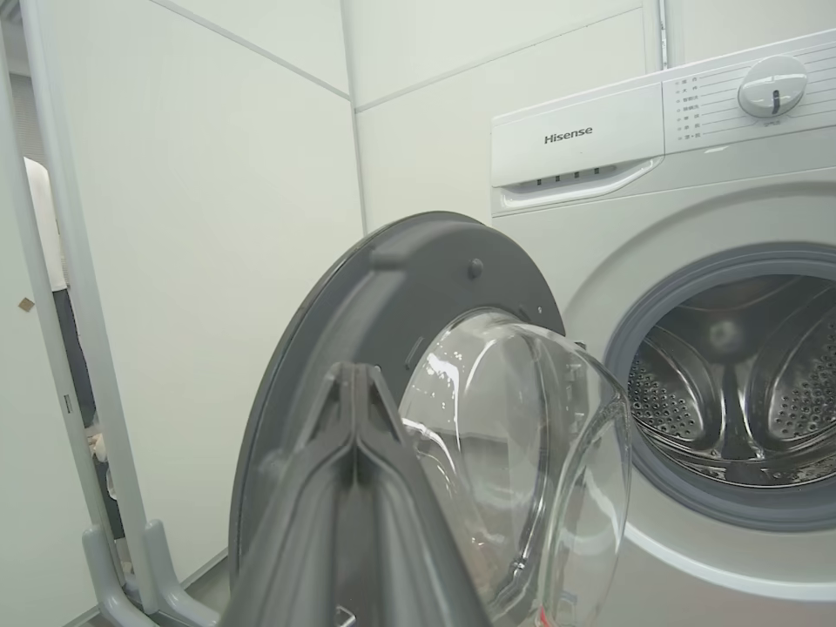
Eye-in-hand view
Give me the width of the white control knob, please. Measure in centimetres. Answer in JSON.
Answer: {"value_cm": 5.6}
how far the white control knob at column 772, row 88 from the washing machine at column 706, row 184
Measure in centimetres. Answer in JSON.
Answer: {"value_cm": 10.5}
